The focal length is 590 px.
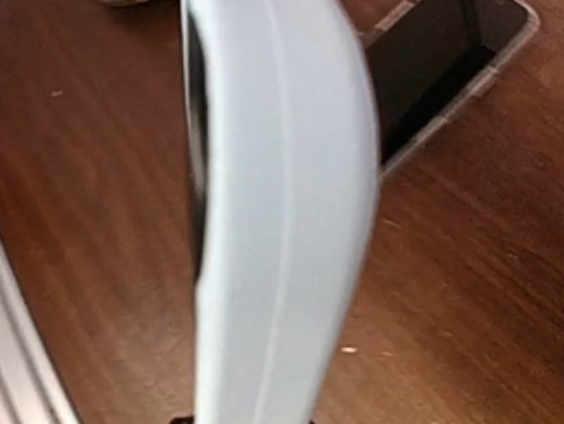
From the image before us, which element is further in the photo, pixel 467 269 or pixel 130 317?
pixel 130 317

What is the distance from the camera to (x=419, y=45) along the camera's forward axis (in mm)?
327

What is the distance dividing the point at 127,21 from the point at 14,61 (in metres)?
0.127

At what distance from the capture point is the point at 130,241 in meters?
0.364

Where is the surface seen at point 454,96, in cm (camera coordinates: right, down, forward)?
(9.5, -6.2, 30.8)

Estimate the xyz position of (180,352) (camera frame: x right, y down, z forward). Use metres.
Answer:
(-0.056, 0.080, 0.323)

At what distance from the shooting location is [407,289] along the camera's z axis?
0.956 ft

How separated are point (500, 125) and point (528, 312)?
0.335 ft

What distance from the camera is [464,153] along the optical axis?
306mm

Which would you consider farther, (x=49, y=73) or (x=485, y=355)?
(x=49, y=73)

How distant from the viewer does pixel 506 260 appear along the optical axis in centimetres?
27.8

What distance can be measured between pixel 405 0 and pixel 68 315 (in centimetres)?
29.5

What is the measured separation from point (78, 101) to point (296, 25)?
1.371 feet

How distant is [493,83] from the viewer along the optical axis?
313 mm

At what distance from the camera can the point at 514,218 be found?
0.283 metres

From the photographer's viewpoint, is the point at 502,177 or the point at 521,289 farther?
the point at 502,177

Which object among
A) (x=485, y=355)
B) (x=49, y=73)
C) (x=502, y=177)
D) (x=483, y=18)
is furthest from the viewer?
(x=49, y=73)

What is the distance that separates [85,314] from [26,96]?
0.701 ft

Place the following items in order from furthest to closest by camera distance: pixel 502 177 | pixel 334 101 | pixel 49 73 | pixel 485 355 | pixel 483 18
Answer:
pixel 49 73 → pixel 483 18 → pixel 502 177 → pixel 485 355 → pixel 334 101

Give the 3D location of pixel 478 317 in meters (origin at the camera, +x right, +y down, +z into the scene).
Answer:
(0.095, 0.053, 0.273)

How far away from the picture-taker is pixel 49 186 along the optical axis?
1.340 feet

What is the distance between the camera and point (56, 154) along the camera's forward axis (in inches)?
16.42
